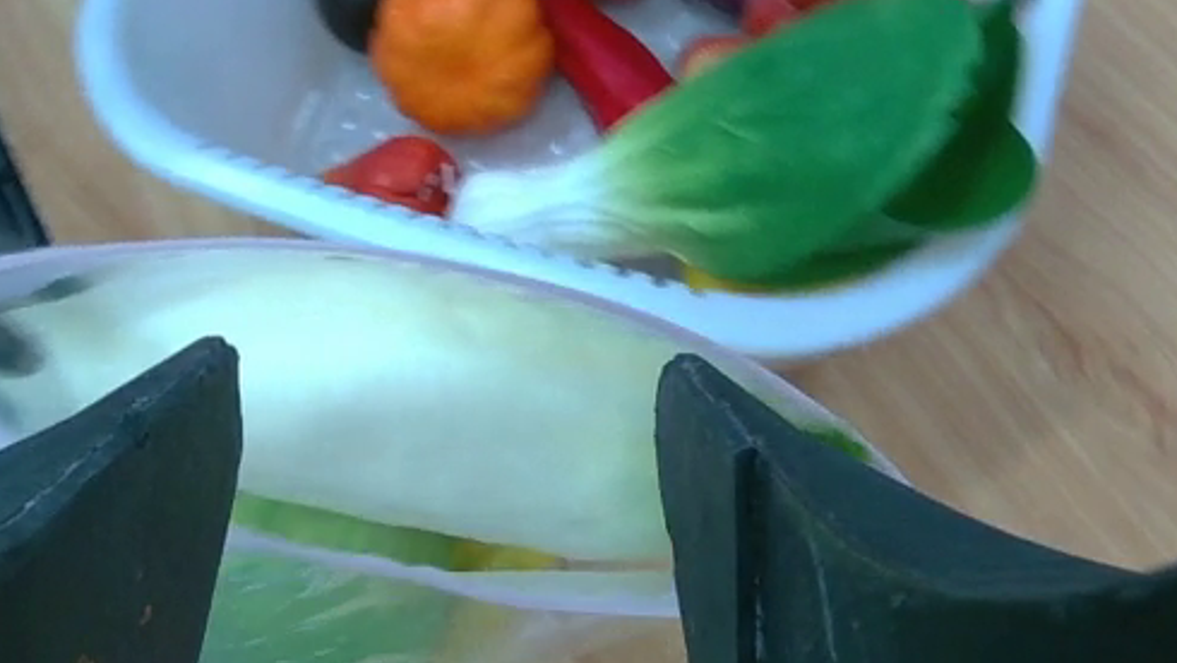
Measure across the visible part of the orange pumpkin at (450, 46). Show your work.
True size ≈ 8.2 cm
Edge pixels: (371, 46), (553, 46)
Size in pixels = 553 - 371 = 182 px
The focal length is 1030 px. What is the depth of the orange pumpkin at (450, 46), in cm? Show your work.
Distance = focal length × true size / size in pixels = 1030 × 8.2 / 182 = 46.4 cm
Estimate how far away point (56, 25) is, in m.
0.586
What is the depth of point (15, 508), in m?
0.089
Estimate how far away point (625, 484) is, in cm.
24.1
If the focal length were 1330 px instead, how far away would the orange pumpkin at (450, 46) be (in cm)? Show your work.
Distance = focal length × true size / size in pixels = 1330 × 8.2 / 182 = 59.9 cm
